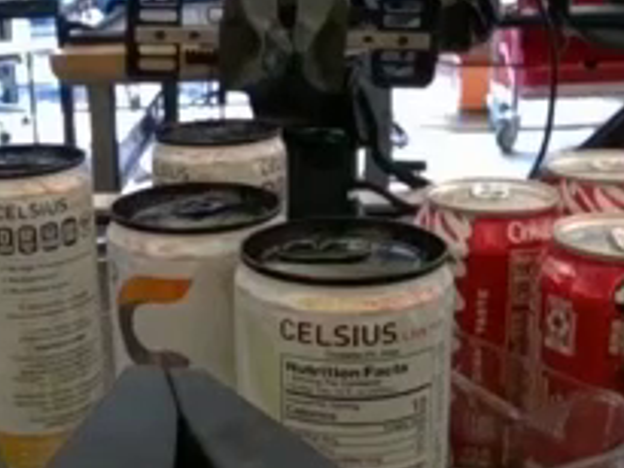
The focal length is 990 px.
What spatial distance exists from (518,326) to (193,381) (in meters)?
0.33

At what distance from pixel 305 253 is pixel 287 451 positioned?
0.726 feet

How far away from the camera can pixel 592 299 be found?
392 millimetres

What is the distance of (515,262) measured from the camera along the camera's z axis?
418mm

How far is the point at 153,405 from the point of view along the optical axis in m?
0.09

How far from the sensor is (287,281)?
293 millimetres

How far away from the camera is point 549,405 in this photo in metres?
0.40

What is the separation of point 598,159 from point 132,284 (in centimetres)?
26.2

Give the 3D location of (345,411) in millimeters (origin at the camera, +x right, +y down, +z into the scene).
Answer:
(8, 52, 295)

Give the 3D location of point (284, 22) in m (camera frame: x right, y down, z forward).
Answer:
(-0.017, -0.112, 0.532)

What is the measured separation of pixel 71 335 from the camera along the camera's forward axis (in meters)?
0.40

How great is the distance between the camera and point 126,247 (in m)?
0.33

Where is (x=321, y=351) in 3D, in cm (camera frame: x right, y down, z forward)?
(0.1, 3.3, 28.9)

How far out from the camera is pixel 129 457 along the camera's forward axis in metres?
0.08

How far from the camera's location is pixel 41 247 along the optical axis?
38.6 centimetres

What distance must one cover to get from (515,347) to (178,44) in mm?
245
